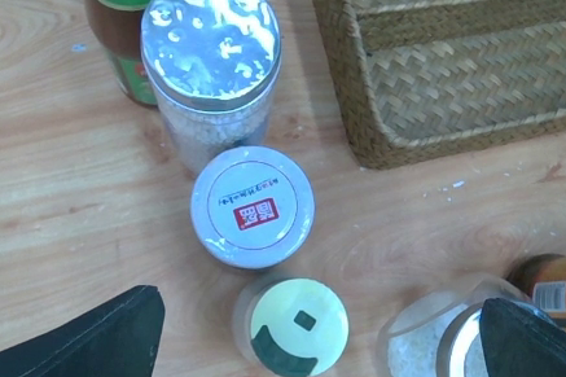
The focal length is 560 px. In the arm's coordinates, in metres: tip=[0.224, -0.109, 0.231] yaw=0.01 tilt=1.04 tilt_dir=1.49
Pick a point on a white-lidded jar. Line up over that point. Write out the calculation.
White-lidded jar: pixel (251, 209)
Spot straight below the gripper: (281, 310)
Gap right in the image ≈ -0.016 m
Gap up in the image ≈ 0.048 m
Image right, in the arm's axes = (cos(yaw), sin(yaw)) = (cos(0.01), sin(0.01)) = (1.000, 0.010)
Image up, in the arm's axes = (-sin(yaw), cos(yaw)) = (-0.010, 1.000)
Move = gap right × image right + gap up × image up = -0.016 × (1.000, 0.010) + 0.048 × (-0.010, 1.000) = (-0.016, 0.048) m
Target = tip + move = (0.224, -0.109) + (-0.016, 0.048) = (0.208, -0.061) m
Distance to move = √((-0.016)² + 0.048²) = 0.051 m
Lined up before the move (within 0.02 m)? 0.051 ≥ 0.02, so no
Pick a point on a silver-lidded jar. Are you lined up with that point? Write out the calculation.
Silver-lidded jar: pixel (209, 21)
Spot straight below the gripper: (281, 310)
Gap right in the image ≈ -0.038 m
Gap up in the image ≈ 0.113 m
Image right, in the arm's axes = (cos(yaw), sin(yaw)) = (cos(0.01), sin(0.01)) = (1.000, 0.010)
Image up, in the arm's axes = (-sin(yaw), cos(yaw)) = (-0.010, 1.000)
Move = gap right × image right + gap up × image up = -0.038 × (1.000, 0.010) + 0.113 × (-0.010, 1.000) = (-0.039, 0.113) m
Target = tip + move = (0.224, -0.109) + (-0.039, 0.113) = (0.185, 0.004) m
Distance to move = √((-0.039)² + 0.113²) = 0.120 m
Lined up (within 0.02 m)? 0.120 ≥ 0.02, so no
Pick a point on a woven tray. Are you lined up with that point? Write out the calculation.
Woven tray: pixel (514, 25)
Spot straight below the gripper: (281, 310)
Gap right in the image ≈ 0.173 m
Gap up in the image ≈ 0.213 m
Image right, in the arm's axes = (cos(yaw), sin(yaw)) = (cos(0.01), sin(0.01)) = (1.000, 0.010)
Image up, in the arm's axes = (-sin(yaw), cos(yaw)) = (-0.010, 1.000)
Move = gap right × image right + gap up × image up = 0.173 × (1.000, 0.010) + 0.213 × (-0.010, 1.000) = (0.171, 0.215) m
Target = tip + move = (0.224, -0.109) + (0.171, 0.215) = (0.395, 0.106) m
Distance to move = √(0.171² + 0.215²) = 0.275 m
Lined up (within 0.02 m)? 0.275 ≥ 0.02, so no
